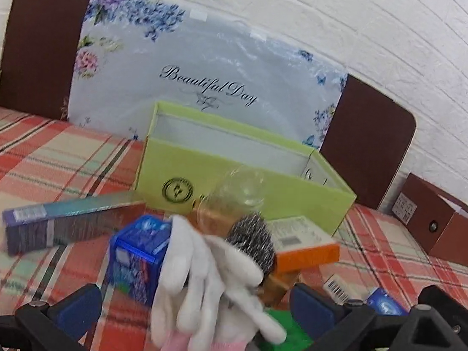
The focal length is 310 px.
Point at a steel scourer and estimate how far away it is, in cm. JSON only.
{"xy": [252, 241], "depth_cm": 26.3}
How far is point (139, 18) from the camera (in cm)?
44.1
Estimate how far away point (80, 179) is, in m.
0.371
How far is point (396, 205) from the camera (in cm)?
61.6
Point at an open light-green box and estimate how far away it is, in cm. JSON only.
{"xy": [295, 195], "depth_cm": 36.0}
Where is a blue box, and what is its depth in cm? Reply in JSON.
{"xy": [138, 258], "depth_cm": 22.4}
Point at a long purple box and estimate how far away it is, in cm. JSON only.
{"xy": [65, 226], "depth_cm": 26.2}
